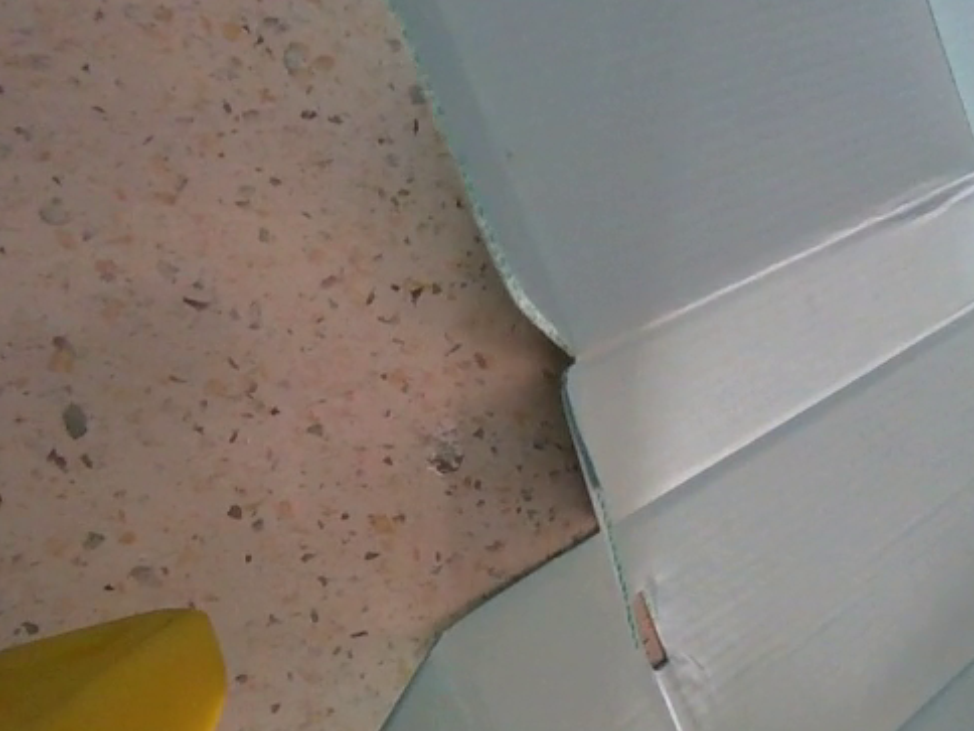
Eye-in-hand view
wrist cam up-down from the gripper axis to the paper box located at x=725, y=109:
4.3 cm up.
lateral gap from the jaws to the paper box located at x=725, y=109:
2.9 cm right.
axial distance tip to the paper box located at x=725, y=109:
13.3 cm.
